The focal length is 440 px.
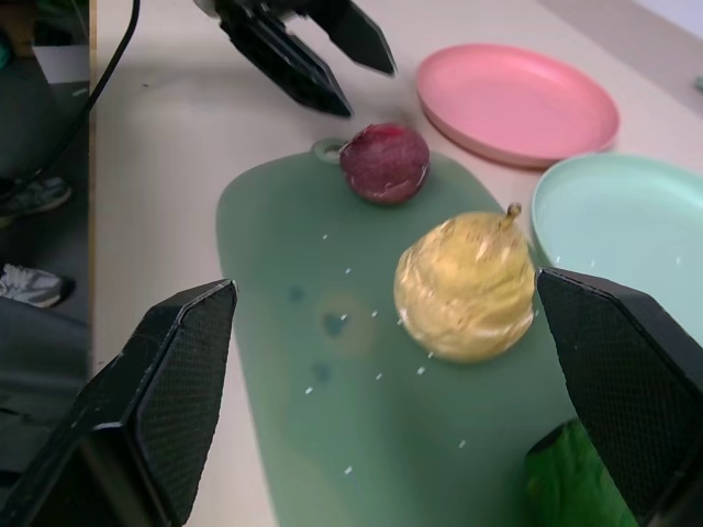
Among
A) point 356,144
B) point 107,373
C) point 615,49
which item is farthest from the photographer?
point 615,49

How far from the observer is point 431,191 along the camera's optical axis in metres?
0.335

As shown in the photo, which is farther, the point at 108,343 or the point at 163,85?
the point at 163,85

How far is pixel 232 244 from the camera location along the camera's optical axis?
11.40 inches

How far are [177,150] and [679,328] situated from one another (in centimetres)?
34.8

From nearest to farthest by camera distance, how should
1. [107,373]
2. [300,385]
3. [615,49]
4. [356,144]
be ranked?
[107,373] → [300,385] → [356,144] → [615,49]

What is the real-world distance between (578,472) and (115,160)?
14.02 inches

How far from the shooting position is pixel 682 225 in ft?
1.081

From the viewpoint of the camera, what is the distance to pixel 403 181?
294 mm

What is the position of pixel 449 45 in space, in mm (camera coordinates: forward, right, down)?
(503, 121, -253)

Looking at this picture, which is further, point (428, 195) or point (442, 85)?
point (442, 85)

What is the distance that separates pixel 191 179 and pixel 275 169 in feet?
0.206

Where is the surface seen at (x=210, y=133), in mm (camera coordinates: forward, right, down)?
(359, -112, -107)

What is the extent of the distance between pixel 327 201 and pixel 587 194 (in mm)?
207

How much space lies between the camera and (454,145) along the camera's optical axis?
0.377 metres

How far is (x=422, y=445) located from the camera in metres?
0.215

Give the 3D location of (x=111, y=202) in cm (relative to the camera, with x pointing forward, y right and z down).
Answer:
(30.7, -16.7, -4.3)

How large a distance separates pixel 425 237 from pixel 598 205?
0.648 ft

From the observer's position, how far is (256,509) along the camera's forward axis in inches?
7.67

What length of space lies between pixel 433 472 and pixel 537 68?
426 mm

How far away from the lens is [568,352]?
86 millimetres

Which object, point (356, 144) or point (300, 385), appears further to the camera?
point (356, 144)

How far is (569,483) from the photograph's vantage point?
0.563ft
